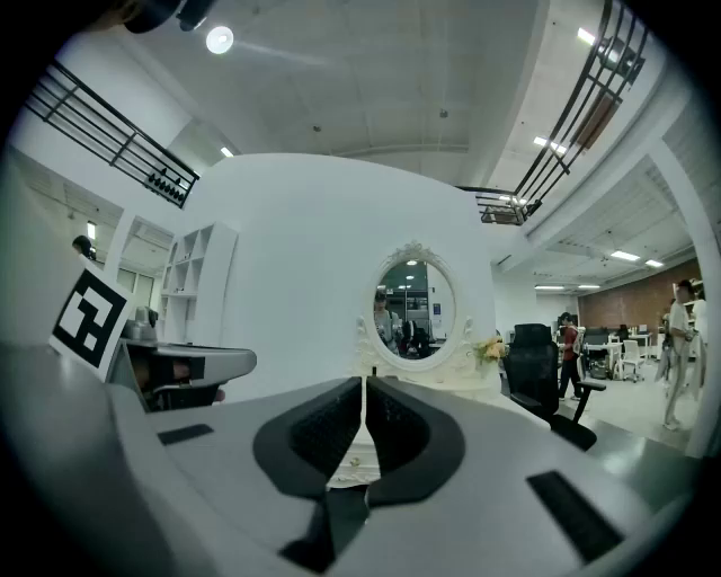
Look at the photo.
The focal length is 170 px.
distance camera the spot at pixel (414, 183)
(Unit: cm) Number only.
110.6

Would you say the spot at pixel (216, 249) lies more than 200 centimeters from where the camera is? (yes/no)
No.

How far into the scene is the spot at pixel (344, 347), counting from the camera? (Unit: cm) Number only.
92.9

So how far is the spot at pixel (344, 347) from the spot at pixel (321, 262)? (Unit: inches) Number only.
21.8

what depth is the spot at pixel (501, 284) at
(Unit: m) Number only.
3.539

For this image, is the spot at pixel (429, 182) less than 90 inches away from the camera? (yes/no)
Yes.

